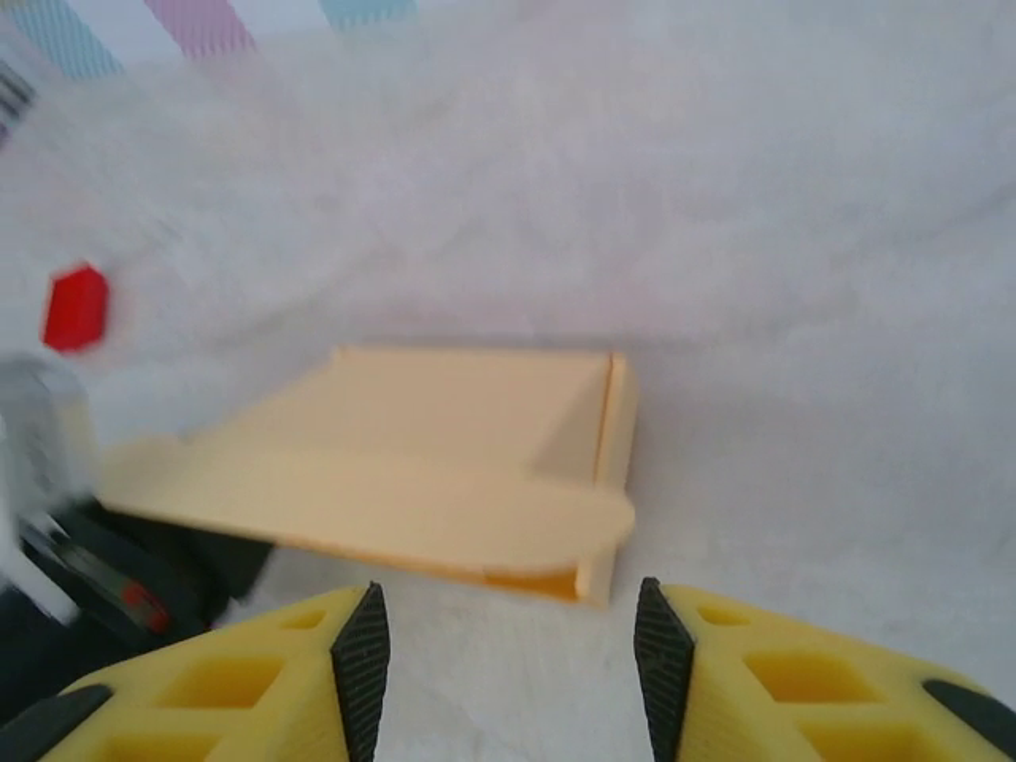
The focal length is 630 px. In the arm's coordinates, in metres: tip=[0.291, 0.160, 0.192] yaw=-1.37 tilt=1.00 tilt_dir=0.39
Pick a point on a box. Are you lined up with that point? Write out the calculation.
Box: pixel (445, 461)
Spot straight below the gripper: (641, 691)
Offset right in the image ≈ -0.044 m
Offset up in the image ≈ 0.061 m
Image right, in the arm's axes = (cos(yaw), sin(yaw)) = (cos(-1.37), sin(-1.37)) = (0.199, -0.980)
Image up, in the arm's axes = (-sin(yaw), cos(yaw)) = (0.980, 0.199)
Move = offset right × image right + offset up × image up = -0.044 × (0.199, -0.980) + 0.061 × (0.980, 0.199) = (0.051, 0.055) m
New position = tip + move = (0.291, 0.160) + (0.051, 0.055) = (0.342, 0.215) m
Length of the move = √(0.051² + 0.055²) = 0.075 m
Lined up (within 0.02 m)? 0.075 ≥ 0.02, so no
